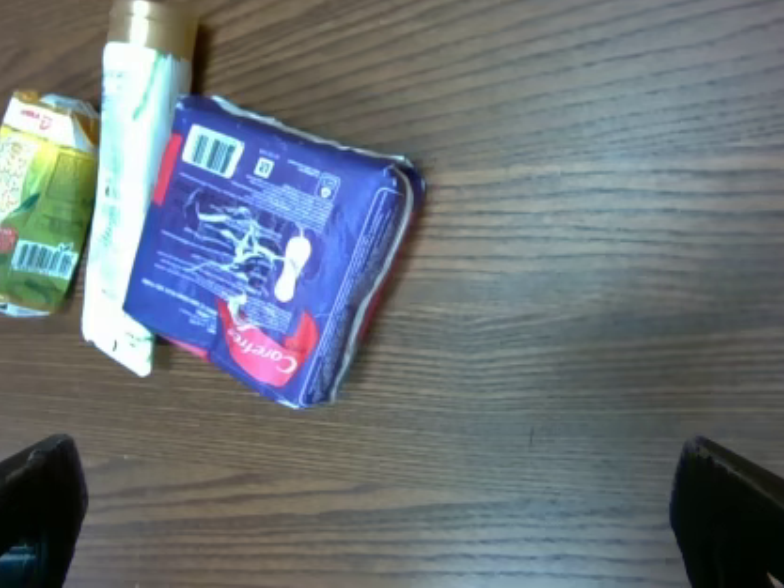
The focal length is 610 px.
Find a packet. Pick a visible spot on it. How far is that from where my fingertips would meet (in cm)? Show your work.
Where the fingertips would meet: pixel (373, 470), depth ~ 9.5 cm
Packet: pixel (27, 232), depth ~ 36.6 cm
Ahead = object depth - fingertip depth = 36.6 - 9.5 = 27.1 cm
Right of the fingertips ~ -20.9 cm
Down from the fingertips ~ -4.4 cm
Distance = sqrt(ahead**2 + right**2 + down**2) = sqrt(27.1**2 + (-20.9)**2 + (-4.4)**2) = 34.5 cm
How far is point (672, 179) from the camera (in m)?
0.275
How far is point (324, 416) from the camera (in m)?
0.340
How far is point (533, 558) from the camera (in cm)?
29.8
